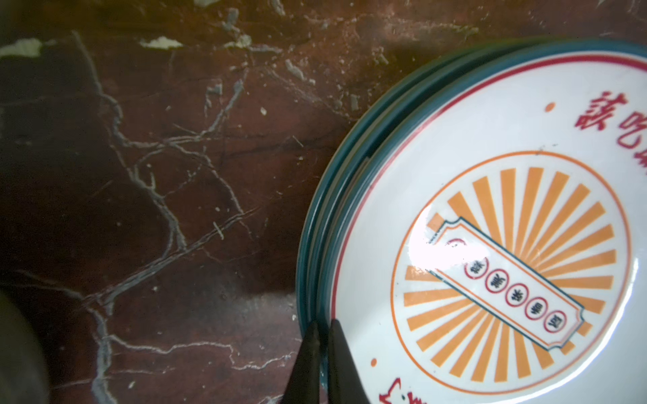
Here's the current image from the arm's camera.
Laterally, the plate seen at (479,282) lies away from the gripper tips by eight centimetres to the right.
